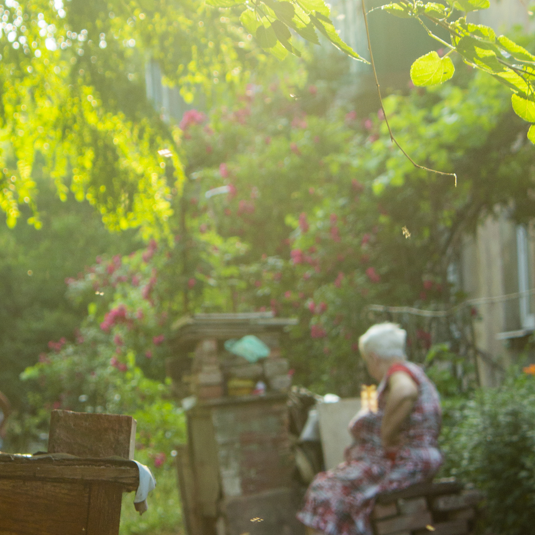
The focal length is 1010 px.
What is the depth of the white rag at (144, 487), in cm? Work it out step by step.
Endpoints: (143, 464), (142, 513)
True size ≈ 11.1 cm
Size in the image = √((143 - 142)² + (513 - 464)²) = 49 px
Depth = focal length · true size / size in the image = 1010 · 11.1 / 49 = 228.8 cm
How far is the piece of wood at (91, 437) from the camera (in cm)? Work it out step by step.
Endpoints: (49, 431), (135, 438)
True size ≈ 19.4 cm
Size in the image = √((135 - 49)² + (438 - 431)²) = 86 px
Depth = focal length · true size / size in the image = 1010 · 19.4 / 86 = 227.8 cm
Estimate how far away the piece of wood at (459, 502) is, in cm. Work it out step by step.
Endpoints: (431, 506), (481, 496)
True size ≈ 37.1 cm
Size in the image = √((481 - 431)² + (506 - 496)²) = 51 px
Depth = focal length · true size / size in the image = 1010 · 37.1 / 51 = 734.7 cm
